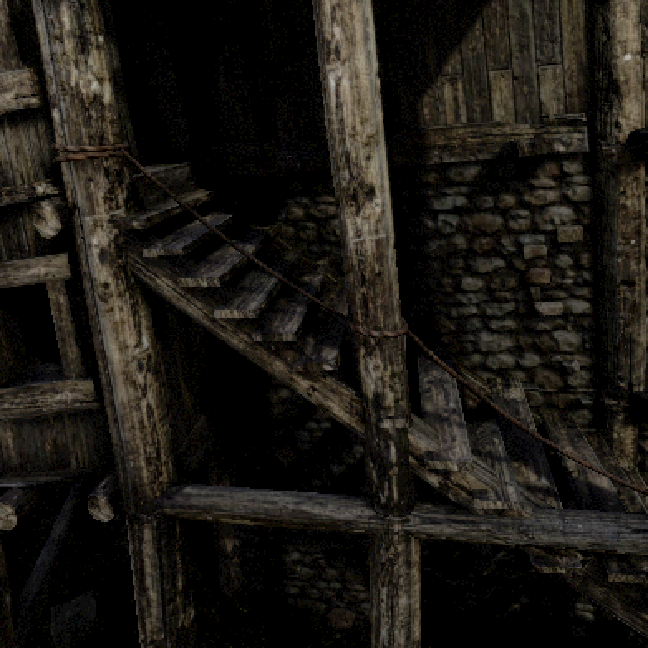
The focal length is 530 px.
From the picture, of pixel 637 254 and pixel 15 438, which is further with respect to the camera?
pixel 637 254

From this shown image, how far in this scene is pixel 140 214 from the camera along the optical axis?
14.5 ft

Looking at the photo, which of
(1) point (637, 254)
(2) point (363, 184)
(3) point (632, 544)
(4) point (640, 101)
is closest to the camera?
(2) point (363, 184)

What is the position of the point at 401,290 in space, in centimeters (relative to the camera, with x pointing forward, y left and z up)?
(637, -91, 43)

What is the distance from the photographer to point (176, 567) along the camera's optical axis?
18.1ft

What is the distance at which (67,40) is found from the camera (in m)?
3.74

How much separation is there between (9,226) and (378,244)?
3409 millimetres

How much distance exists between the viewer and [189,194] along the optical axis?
5.44 meters

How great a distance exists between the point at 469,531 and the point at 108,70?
15.9 feet

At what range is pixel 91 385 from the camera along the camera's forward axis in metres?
5.06

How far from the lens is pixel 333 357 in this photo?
4.43 meters

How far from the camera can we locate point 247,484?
25.5ft

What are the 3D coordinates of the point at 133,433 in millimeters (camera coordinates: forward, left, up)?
(4936, 1750, -967)

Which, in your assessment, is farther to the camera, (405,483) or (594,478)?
(594,478)

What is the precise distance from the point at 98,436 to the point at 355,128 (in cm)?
390

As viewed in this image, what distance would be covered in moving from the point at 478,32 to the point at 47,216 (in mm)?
4593

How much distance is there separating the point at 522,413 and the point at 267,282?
10.6 ft

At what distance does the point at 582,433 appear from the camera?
6318 mm

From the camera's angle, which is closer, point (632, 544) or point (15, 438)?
point (632, 544)

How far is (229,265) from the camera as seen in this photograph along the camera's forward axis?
4580 millimetres

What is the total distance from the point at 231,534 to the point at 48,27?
22.5ft

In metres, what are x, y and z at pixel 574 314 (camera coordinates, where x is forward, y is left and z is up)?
(6.26, -2.83, 0.16)

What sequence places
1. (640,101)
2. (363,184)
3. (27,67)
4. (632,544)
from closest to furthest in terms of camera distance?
(363,184), (27,67), (632,544), (640,101)
